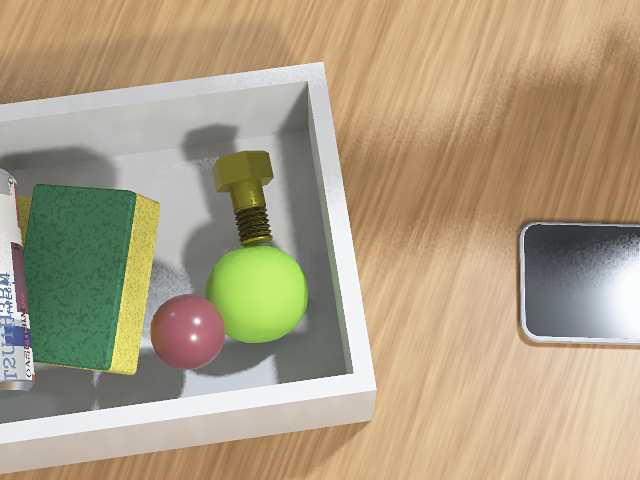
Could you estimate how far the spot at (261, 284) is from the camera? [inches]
33.5
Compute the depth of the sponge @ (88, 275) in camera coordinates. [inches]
32.8
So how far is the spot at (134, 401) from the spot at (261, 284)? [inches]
4.4
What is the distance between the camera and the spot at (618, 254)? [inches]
36.0
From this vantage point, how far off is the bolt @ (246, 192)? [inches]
34.2
